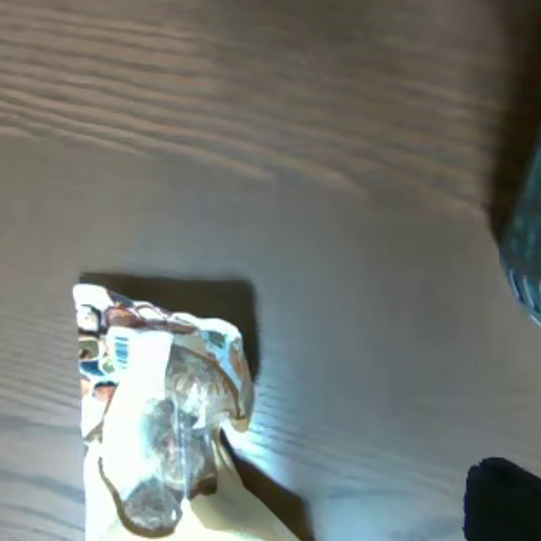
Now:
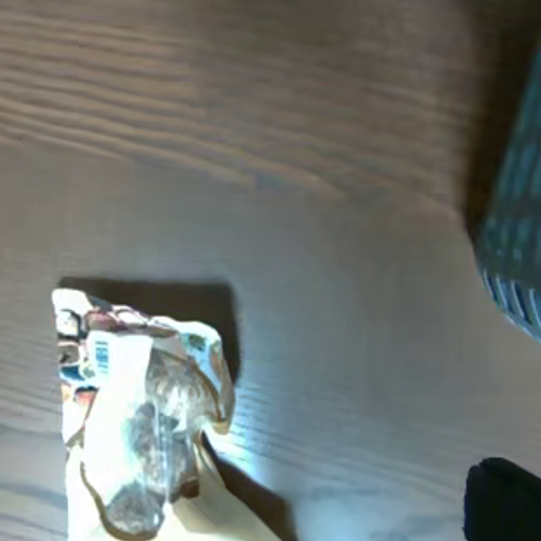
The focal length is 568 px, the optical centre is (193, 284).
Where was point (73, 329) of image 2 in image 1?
[94, 324]
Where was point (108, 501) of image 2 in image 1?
[126, 497]
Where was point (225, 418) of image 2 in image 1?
[244, 415]
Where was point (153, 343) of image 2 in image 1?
[173, 339]
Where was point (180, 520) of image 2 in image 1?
[197, 517]
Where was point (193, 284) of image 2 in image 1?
[214, 281]
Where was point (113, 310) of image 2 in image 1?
[134, 306]
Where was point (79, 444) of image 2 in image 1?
[97, 439]
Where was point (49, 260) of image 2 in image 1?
[70, 255]
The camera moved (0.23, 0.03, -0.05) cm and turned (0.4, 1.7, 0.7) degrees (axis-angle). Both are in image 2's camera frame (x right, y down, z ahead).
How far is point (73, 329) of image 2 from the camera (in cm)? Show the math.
Same point in image 1: (94, 324)
Lens distortion: small
With the camera's turn undone = (94, 324) rotated by (-0.4, -1.7, -0.7) degrees = (77, 330)
Shift in x = 77 - 73 = 4 px, too small to triangulate
Estimated depth ~ 36.9 cm
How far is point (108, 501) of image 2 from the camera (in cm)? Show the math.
Same point in image 1: (126, 497)
Lens distortion: small
With the camera's turn undone = (126, 497) rotated by (-0.4, -1.7, -0.7) degrees = (111, 503)
Shift in x = 111 - 108 = 3 px, too small to triangulate
Estimated depth ~ 37.5 cm
